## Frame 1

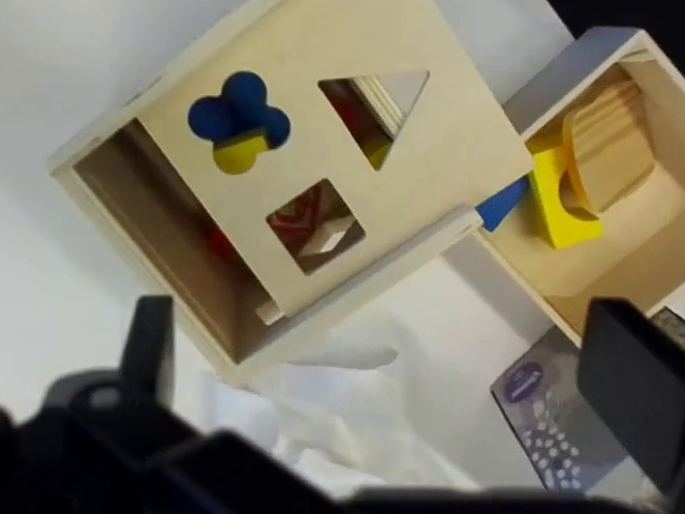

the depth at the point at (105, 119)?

31.2 centimeters

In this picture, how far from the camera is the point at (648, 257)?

49.3 centimeters

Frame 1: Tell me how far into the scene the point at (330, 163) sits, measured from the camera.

34.0 centimeters

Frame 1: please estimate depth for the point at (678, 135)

48.4 centimeters

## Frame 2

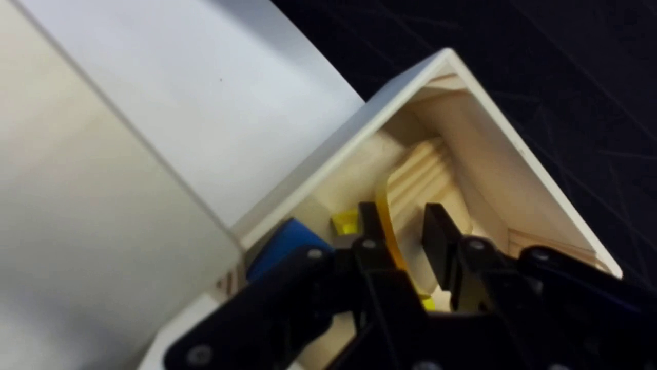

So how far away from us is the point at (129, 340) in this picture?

6.3 centimeters

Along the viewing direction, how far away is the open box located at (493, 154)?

16.6 centimeters

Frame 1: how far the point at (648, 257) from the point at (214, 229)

26.4 centimeters

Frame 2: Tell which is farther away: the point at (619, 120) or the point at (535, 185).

the point at (619, 120)

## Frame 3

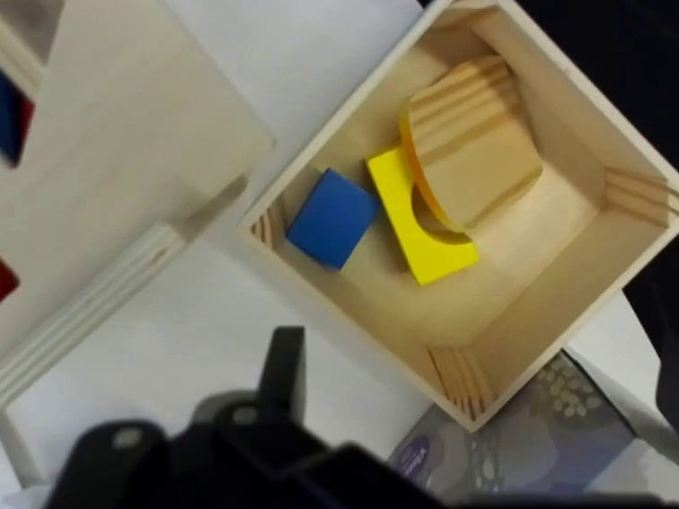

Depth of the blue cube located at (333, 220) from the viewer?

29.3 centimeters

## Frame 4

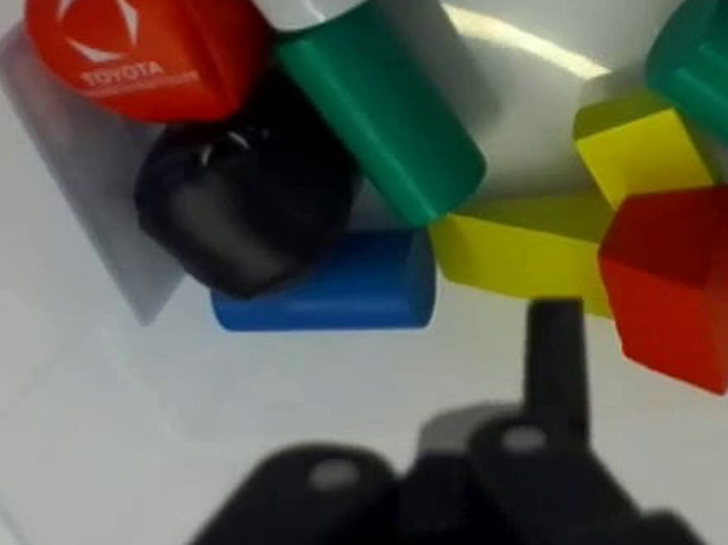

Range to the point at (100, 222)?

31.3 centimeters

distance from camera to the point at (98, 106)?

30.6 centimeters

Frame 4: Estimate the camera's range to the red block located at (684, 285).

27.9 centimeters

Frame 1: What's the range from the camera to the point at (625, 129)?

46.5 centimeters

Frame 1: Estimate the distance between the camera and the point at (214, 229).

43.8 centimeters

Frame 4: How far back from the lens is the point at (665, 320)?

29.0 centimeters

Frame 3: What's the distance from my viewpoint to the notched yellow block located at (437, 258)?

28.6 centimeters

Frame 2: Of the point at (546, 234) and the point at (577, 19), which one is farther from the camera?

the point at (577, 19)

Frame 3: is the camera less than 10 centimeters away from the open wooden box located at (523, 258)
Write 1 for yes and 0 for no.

0

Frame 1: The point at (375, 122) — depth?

35.8 centimeters

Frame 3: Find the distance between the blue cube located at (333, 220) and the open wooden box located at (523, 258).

9.7 centimeters

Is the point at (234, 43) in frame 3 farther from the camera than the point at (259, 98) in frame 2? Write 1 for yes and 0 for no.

1

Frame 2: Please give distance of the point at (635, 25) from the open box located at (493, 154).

139.1 centimeters

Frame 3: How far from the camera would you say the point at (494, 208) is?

28.4 centimeters

